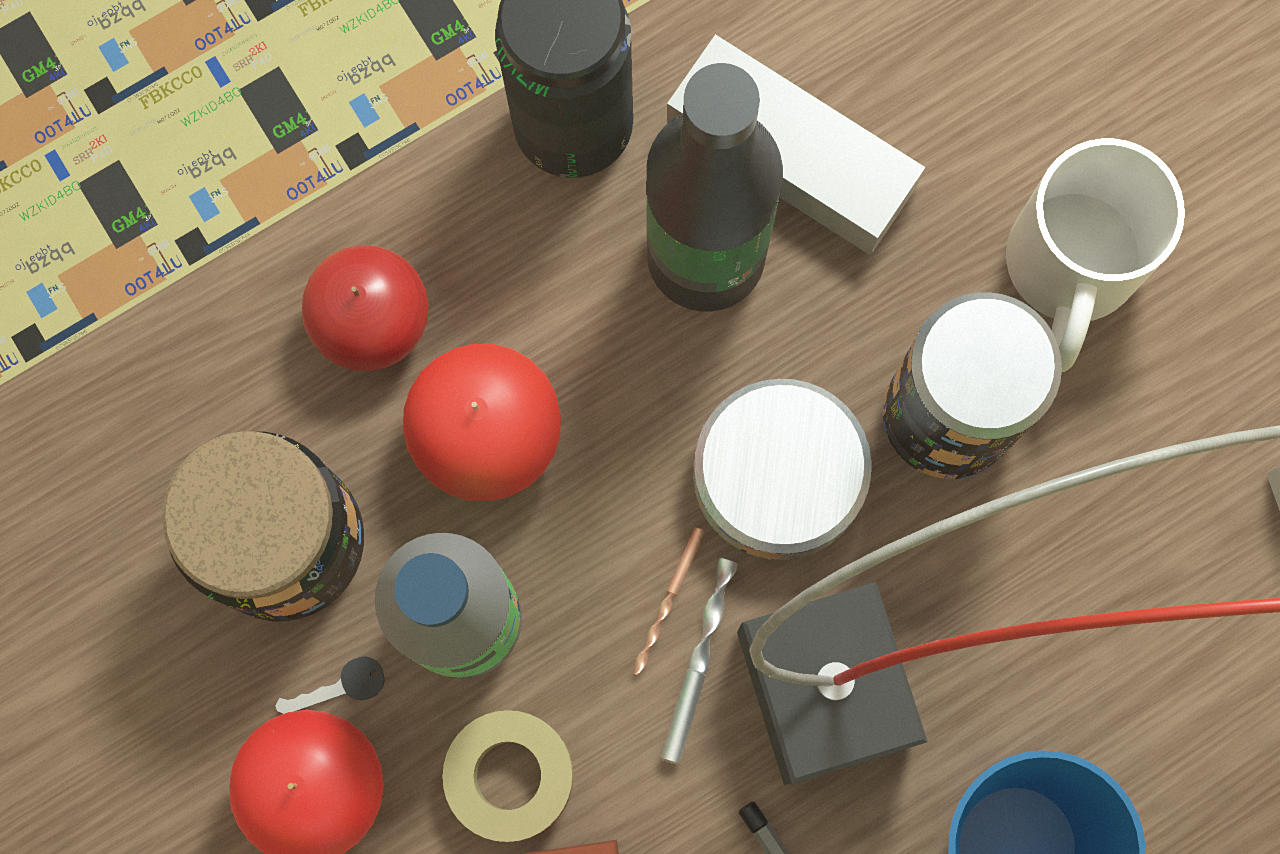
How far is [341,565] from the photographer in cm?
95.1

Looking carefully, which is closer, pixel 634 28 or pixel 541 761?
pixel 541 761

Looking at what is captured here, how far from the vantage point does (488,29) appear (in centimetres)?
201.2

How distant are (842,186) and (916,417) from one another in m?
0.140

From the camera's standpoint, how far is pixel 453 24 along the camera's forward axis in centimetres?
201.4

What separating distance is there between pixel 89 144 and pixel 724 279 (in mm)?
1202

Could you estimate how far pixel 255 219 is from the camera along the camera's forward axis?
1979 millimetres

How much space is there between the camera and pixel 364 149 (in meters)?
1.991

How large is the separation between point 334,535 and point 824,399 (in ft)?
0.794

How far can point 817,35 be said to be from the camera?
3.437 ft

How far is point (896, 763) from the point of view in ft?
3.219

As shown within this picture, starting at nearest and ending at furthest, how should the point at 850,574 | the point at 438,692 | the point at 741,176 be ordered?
the point at 850,574 → the point at 741,176 → the point at 438,692

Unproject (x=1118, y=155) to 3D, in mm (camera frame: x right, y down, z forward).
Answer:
(226, -128, 963)

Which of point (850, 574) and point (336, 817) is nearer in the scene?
point (850, 574)

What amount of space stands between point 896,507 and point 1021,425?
0.128 metres

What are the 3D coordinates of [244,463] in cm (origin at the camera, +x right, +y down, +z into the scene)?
(-17.7, 1.6, 90.9)

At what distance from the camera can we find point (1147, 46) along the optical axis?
1046 millimetres
